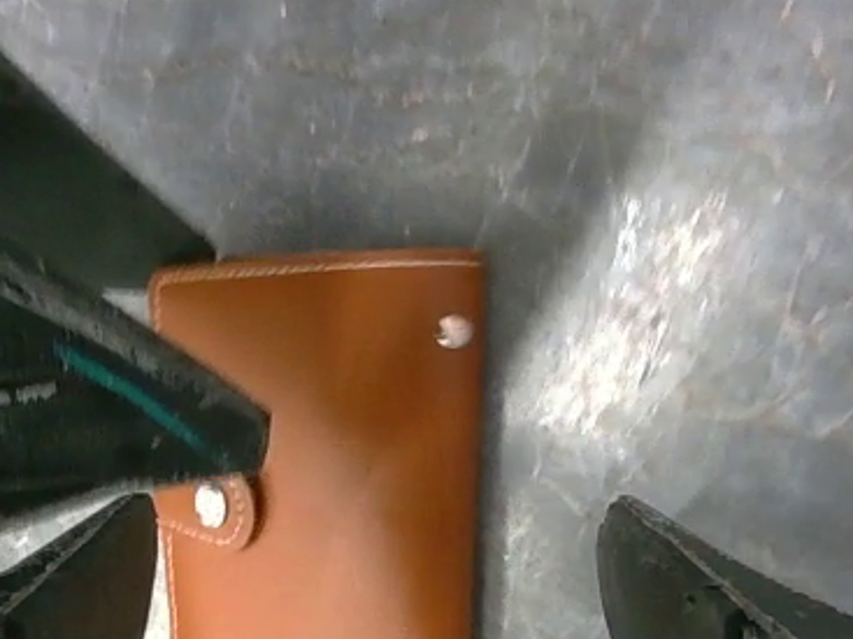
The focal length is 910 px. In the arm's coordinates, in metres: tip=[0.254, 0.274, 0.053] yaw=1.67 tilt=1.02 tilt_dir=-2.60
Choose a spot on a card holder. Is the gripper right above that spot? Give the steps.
Card holder: pixel (321, 570)
Spot straight below the gripper: (475, 498)
Offset right in the image ≈ -0.031 m
Offset up in the image ≈ -0.015 m
Image right, in the arm's axes = (cos(yaw), sin(yaw)) = (cos(1.67), sin(1.67)) = (-0.099, 0.995)
Image up, in the arm's axes = (-sin(yaw), cos(yaw)) = (-0.995, -0.099)
Move = offset right * image right + offset up * image up = -0.031 * (-0.099, 0.995) + (-0.015) * (-0.995, -0.099) = (0.018, -0.029) m
Goal = tip + move = (0.254, 0.274) + (0.018, -0.029) = (0.272, 0.245) m
Distance to move = sqrt(0.018^2 + (-0.029)^2) = 0.034 m
Lined up (within 0.02 m)? 0.034 >= 0.02, so no
